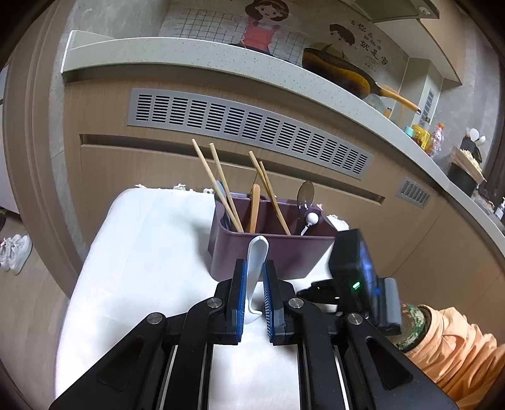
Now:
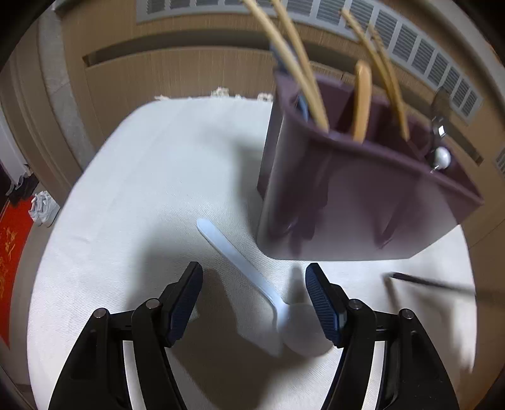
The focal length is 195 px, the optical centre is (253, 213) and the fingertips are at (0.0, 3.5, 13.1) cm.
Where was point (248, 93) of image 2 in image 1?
[197, 187]
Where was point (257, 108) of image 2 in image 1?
[203, 198]
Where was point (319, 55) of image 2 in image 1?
[242, 161]
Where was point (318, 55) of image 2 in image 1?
[241, 161]
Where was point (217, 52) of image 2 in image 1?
[179, 158]
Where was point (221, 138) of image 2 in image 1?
[183, 221]
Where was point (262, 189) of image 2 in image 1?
[210, 251]
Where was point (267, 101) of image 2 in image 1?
[209, 193]
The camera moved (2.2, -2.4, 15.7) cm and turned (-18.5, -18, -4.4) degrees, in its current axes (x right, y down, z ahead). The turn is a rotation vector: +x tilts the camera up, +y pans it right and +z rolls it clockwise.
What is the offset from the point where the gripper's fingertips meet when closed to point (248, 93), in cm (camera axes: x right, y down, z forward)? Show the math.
Same point in image 1: (197, 187)
Lens distortion: too large to triangulate
Depth by eye ≈ 24.2 cm
Right of the camera ≈ -0.7 cm
Down from the camera ≈ -17.3 cm
Offset = (right, down, depth) − fingertips = (-0.7, -17.3, 24.2) − (0.0, 3.5, 13.1) = (-0.7, -20.8, 11.1) cm
Between the fingers? no
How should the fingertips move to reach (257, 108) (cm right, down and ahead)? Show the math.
Same point in image 1: (203, 198)
Lens distortion: too large to triangulate
Depth by eye ≈ 23.8 cm
Right of the camera ≈ 0.6 cm
Down from the camera ≈ -14.3 cm
Offset = (right, down, depth) − fingertips = (0.6, -14.3, 23.8) − (0.0, 3.5, 13.1) = (0.6, -17.8, 10.7) cm
Between the fingers? no
